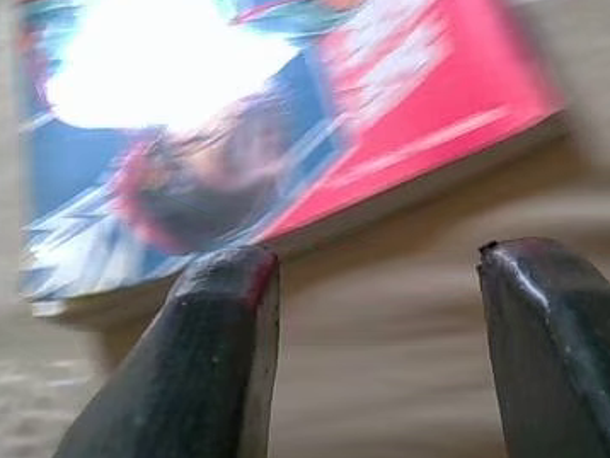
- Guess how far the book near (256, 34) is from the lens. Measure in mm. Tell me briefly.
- Along the camera's viewing axis, the book near (256, 34) is 199 mm out.
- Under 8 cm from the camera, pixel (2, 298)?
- Nope.
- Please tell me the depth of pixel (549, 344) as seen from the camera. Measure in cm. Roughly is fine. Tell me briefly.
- From the lens, pixel (549, 344) is about 7 cm away.
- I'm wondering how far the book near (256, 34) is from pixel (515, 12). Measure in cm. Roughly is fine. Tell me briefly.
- distance from pixel (515, 12) to the book near (256, 34) is roughly 7 cm
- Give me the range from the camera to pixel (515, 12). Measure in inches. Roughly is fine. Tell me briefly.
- Relative to the camera, pixel (515, 12) sits at a depth of 7 in.
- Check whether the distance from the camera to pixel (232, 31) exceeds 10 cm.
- Yep.
